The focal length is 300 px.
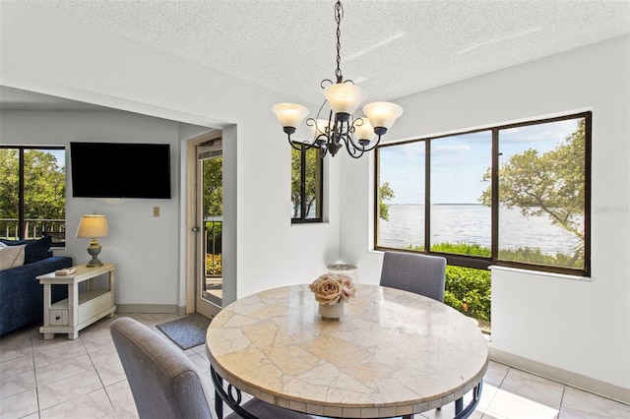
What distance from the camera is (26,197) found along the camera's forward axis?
12.4 ft

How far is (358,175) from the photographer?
11.8ft

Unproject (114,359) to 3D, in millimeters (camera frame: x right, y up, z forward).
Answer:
(-1678, -1257, 2527)

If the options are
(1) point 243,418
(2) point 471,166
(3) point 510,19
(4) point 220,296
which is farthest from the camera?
(4) point 220,296

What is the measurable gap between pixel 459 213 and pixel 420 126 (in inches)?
37.6

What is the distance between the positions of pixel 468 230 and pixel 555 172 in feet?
2.73

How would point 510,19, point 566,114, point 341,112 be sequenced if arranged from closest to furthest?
1. point 341,112
2. point 510,19
3. point 566,114

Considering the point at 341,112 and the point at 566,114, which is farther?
the point at 566,114

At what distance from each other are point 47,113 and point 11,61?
7.95ft

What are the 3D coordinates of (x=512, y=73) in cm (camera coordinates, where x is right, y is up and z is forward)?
(162, 112, 248)

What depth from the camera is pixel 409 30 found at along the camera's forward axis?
1.99 metres

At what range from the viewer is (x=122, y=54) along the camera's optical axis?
2.09 meters

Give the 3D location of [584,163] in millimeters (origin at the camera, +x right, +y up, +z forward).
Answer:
(2028, 345, 2273)

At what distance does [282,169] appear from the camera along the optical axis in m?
3.11

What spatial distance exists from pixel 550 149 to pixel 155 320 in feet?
13.8

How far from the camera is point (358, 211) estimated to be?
11.8 ft

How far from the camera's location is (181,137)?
141 inches

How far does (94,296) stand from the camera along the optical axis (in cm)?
323

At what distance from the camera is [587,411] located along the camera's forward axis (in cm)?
192

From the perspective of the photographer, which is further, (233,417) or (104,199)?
(104,199)

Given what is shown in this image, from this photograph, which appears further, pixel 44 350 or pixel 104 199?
pixel 104 199

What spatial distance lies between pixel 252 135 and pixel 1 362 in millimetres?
2790

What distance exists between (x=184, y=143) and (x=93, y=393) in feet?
8.38
